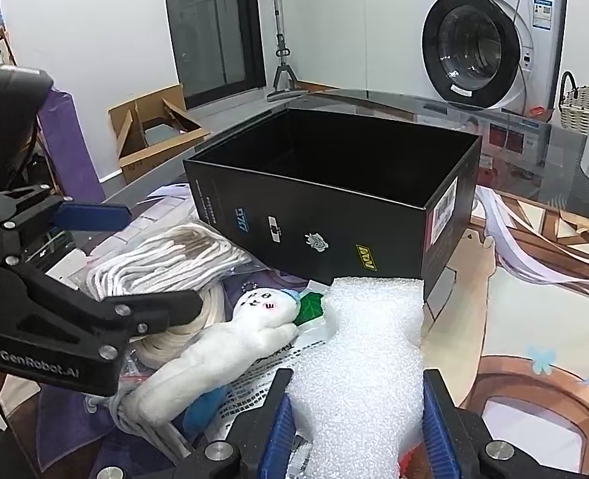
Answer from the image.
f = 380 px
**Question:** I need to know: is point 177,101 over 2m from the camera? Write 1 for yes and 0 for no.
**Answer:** 0

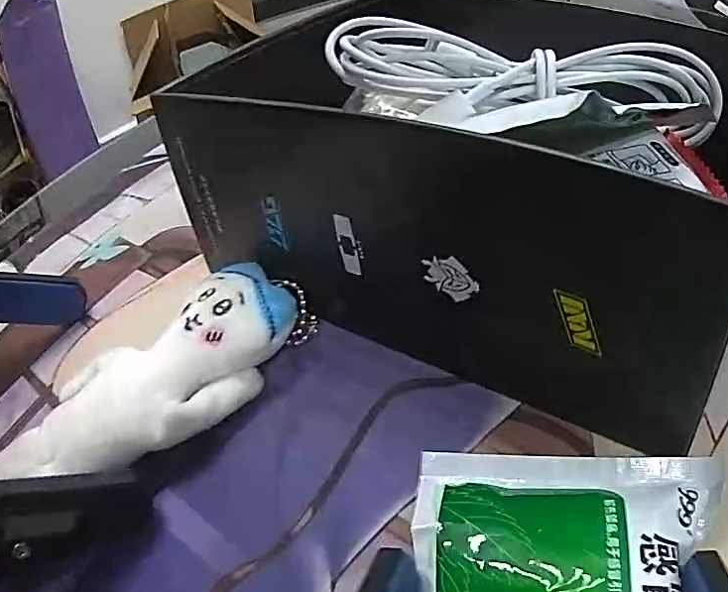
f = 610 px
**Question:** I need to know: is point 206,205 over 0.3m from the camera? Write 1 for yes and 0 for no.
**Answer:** 0

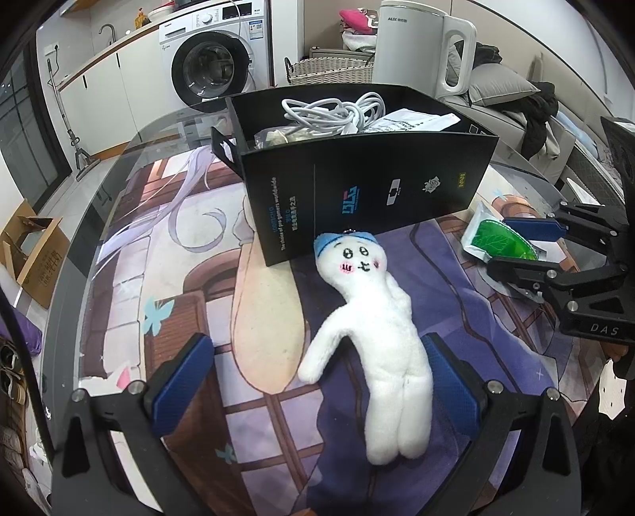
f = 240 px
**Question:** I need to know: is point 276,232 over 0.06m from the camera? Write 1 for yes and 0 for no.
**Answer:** 1

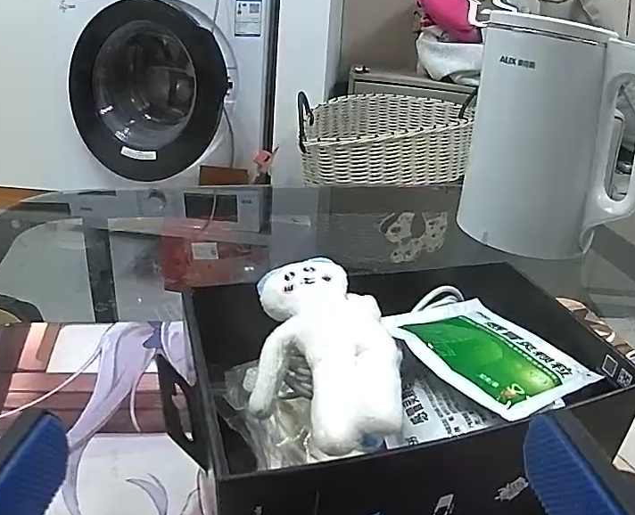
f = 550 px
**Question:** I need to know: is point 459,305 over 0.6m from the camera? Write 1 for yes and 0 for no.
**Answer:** 0

